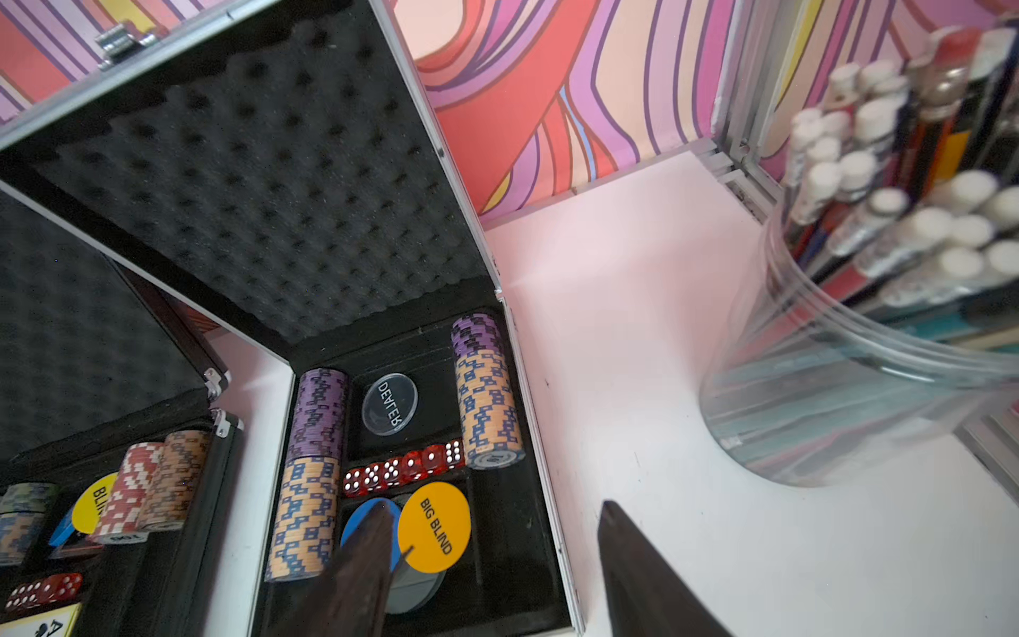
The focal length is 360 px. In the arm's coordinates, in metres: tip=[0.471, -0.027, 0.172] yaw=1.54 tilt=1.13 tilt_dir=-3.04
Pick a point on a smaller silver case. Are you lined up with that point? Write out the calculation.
Smaller silver case: at (264, 181)
Going straight down, the gripper lands at: (566, 568)
Gap right in the image: about -0.147 m
Gap up in the image: about 0.180 m
Image right, in the arm's axes = (cos(yaw), sin(yaw)) = (cos(1.54), sin(1.54)) = (0.031, 1.000)
Image up, in the arm's axes = (-sin(yaw), cos(yaw)) = (-1.000, 0.031)
Move = gap right * image right + gap up * image up = -0.147 * (0.031, 1.000) + 0.180 * (-1.000, 0.031) = (-0.185, -0.141) m
Target = tip + move = (0.471, -0.027) + (-0.185, -0.141) = (0.286, -0.168) m
Distance to move = sqrt((-0.185)^2 + (-0.141)^2) = 0.233 m
Lined up (within 0.02 m)? 0.233 >= 0.02, so no
